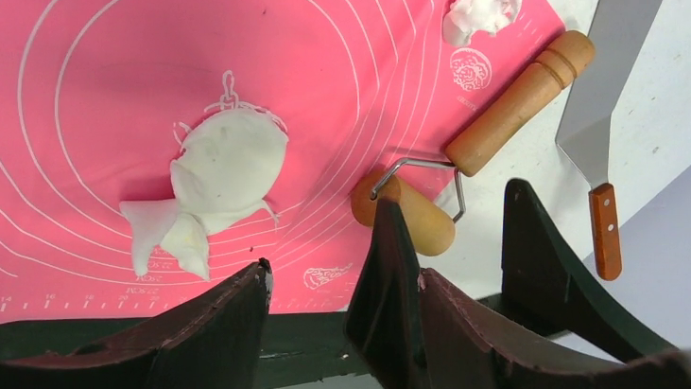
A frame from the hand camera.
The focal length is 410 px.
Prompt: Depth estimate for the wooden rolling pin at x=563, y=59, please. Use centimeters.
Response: 26.4 cm.

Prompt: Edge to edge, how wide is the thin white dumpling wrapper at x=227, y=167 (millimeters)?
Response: 59 mm.

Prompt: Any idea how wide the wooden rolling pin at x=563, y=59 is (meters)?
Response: 0.026 m.

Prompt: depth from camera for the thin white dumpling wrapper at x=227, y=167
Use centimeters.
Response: 21.9 cm.

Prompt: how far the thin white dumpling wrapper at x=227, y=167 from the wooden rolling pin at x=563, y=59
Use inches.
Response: 8.8 in.

